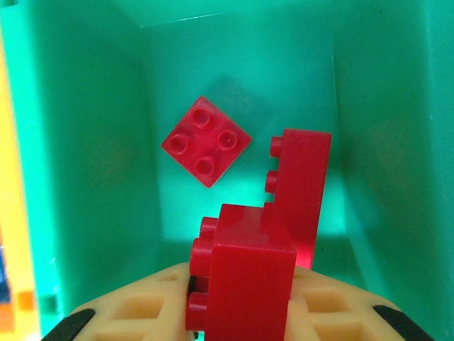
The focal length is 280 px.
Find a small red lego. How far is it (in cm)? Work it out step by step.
Location: (206, 142)
Edge pixels: (181, 120), (231, 164)
Size in pixels = √((231 − 181)² + (164 − 120)²) = 67 px
Actual size ≈ 3.1 cm
Depth = focal length × actual size / size in pixels = 280 × 3.1 / 67 = 13.0 cm
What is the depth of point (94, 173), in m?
0.097
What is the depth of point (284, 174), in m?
0.112
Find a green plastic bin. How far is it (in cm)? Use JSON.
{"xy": [108, 72], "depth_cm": 11.2}
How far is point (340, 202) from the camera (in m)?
0.142
